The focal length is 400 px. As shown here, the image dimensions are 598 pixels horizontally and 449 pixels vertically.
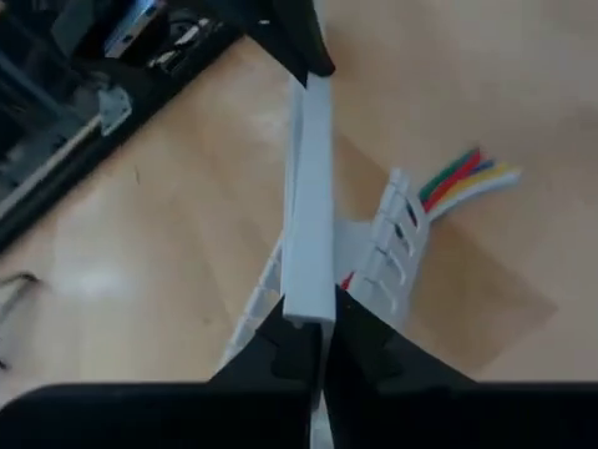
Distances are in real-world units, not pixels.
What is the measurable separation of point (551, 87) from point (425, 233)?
0.368 ft

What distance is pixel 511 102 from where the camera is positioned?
0.238 m

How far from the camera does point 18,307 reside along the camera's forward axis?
414 millimetres

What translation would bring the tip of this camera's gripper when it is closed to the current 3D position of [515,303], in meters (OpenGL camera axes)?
(0.085, -0.013, -0.063)

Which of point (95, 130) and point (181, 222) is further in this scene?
point (95, 130)

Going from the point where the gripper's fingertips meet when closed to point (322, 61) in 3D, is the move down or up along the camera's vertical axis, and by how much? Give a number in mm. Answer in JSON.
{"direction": "up", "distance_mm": 89}

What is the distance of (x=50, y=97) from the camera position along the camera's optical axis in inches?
96.81

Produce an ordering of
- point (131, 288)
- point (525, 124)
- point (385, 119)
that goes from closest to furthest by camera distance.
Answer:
point (525, 124)
point (385, 119)
point (131, 288)

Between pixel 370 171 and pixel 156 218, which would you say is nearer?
pixel 370 171

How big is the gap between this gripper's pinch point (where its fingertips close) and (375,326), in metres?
0.033

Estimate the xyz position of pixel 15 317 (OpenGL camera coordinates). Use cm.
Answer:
(-29.5, -9.7, -40.4)

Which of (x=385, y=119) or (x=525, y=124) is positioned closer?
(x=525, y=124)

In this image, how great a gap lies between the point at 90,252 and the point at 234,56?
0.296 metres

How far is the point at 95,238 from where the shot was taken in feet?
1.361

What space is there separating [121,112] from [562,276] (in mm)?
533

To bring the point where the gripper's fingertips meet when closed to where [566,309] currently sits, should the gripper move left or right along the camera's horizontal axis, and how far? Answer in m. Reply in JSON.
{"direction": "right", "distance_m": 0.099}

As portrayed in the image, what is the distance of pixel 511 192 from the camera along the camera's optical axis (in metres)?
0.204

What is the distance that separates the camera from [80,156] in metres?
0.531

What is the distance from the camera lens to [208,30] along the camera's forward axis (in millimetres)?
530

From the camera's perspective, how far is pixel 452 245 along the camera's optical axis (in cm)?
20.3

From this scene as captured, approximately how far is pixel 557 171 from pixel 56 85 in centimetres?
334.0

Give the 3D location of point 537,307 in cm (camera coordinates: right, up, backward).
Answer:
(9.7, -3.4, -16.7)

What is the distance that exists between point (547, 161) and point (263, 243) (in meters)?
0.170

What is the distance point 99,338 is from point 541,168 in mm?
319

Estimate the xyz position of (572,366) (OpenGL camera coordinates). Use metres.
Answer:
(0.100, -0.052, -0.150)

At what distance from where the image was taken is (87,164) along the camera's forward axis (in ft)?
1.704

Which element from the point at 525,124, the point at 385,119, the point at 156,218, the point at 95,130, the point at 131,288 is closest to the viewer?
the point at 525,124
